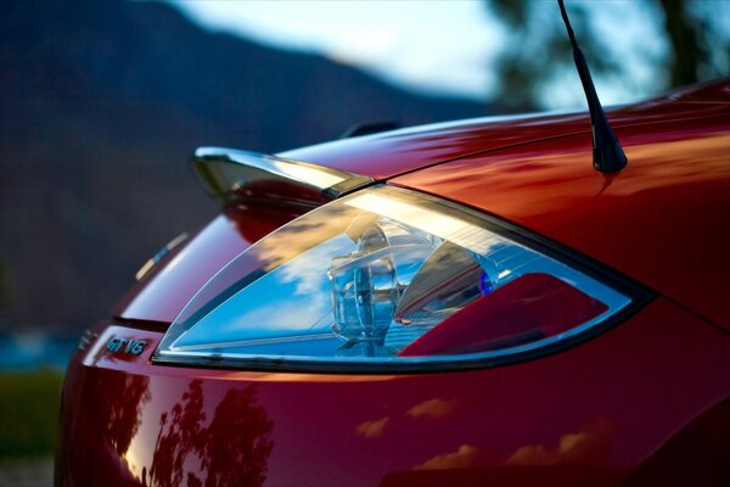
<question>Which is nearest the camera out of the clear tail light lens @ 391,292 and the rear spoiler @ 270,177?</question>
<answer>clear tail light lens</answer>
<question>Between the rear spoiler @ 270,177 and the clear tail light lens @ 391,292, how far is it? Answer in m. Just the number.</question>
<answer>0.29</answer>
